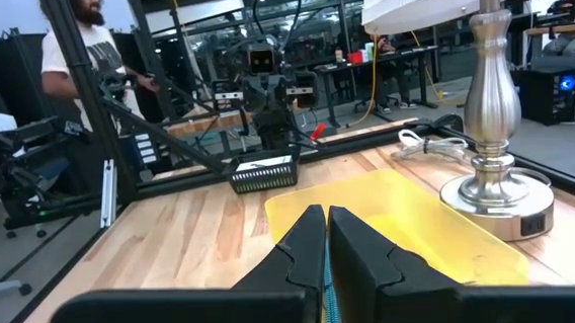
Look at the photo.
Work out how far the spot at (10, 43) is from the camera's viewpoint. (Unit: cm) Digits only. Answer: 308
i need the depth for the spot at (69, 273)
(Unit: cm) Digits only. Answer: 50
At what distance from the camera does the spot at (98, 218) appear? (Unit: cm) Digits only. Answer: 76
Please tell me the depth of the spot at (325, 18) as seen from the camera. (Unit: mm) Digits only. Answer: 4340
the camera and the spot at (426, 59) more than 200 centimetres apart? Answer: yes
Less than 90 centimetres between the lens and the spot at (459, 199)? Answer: yes
